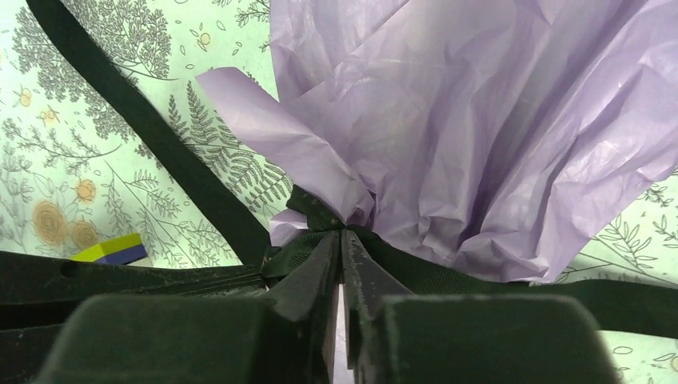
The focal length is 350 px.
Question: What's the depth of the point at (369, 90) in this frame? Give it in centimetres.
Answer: 16.7 centimetres

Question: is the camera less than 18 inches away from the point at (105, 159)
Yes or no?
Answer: Yes

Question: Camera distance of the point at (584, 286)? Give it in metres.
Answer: 0.179 metres

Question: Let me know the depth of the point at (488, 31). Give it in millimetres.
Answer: 144 millimetres

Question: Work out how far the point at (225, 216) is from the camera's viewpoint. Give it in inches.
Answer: 9.4 inches

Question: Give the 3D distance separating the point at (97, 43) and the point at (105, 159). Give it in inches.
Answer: 3.4 inches

